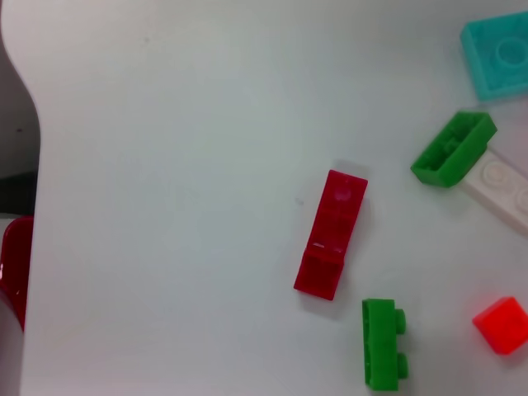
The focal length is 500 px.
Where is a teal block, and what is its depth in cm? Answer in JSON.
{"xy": [499, 45], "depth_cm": 20.5}
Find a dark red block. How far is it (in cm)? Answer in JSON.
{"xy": [332, 233], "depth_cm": 19.4}
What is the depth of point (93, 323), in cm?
19.8
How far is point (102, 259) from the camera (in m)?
0.204
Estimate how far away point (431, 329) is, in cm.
19.2
